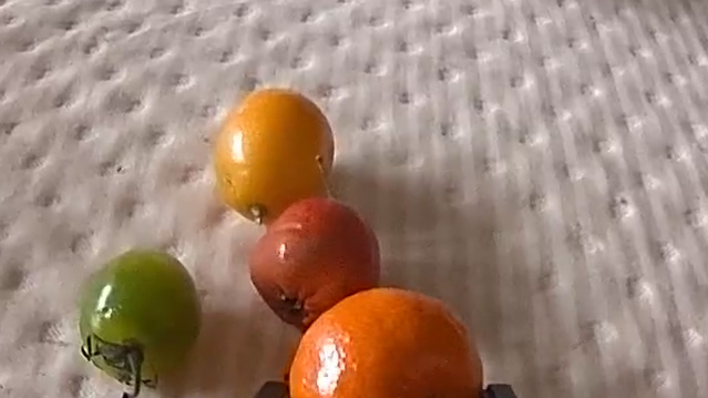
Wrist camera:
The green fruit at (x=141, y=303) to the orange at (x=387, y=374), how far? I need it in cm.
6.6 centimeters.

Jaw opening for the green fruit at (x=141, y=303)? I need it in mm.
30 millimeters.

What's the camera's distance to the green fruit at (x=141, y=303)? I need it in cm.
17.3 centimeters.

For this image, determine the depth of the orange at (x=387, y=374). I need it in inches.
5.3 inches.

